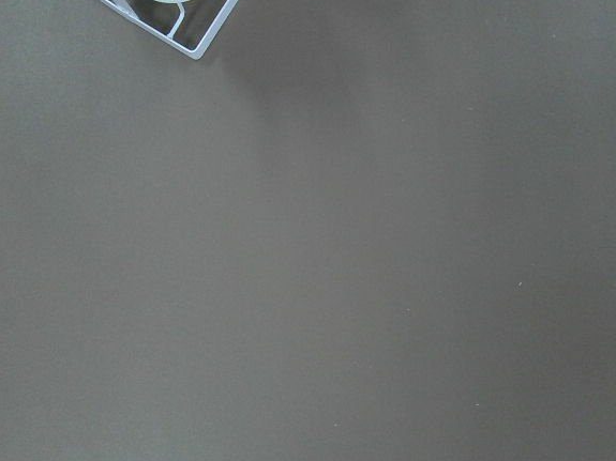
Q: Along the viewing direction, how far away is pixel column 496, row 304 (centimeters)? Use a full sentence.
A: The depth of pixel column 496, row 304 is 39.4 centimeters.
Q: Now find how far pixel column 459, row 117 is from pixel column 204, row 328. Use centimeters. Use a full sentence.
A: The direct distance between pixel column 204, row 328 and pixel column 459, row 117 works out to 26.9 centimeters.
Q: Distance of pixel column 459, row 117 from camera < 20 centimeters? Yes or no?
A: No.
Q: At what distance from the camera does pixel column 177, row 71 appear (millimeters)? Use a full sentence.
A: From the lens, pixel column 177, row 71 is about 419 millimeters away.
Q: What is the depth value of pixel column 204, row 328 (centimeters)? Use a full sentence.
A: Measured from the camera, pixel column 204, row 328 is 40.1 centimeters away.
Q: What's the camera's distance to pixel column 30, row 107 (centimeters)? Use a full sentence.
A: The camera is separated from pixel column 30, row 107 by 42.1 centimeters.
